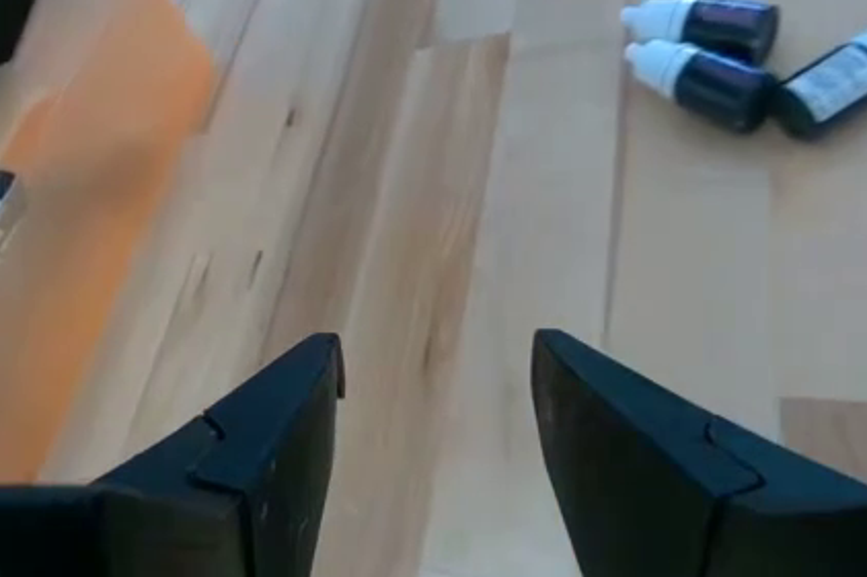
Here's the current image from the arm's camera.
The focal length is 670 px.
Question: Quick check: fingertips to the dark bottle at pixel (728,25), along the approach axis, how far in cm? Format: JSON
Answer: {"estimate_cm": 11.7}

Question: Sideways distance, fingertips to the dark bottle at pixel (728,25) in cm? Format: JSON Positive means left.
Answer: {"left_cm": -9.6}

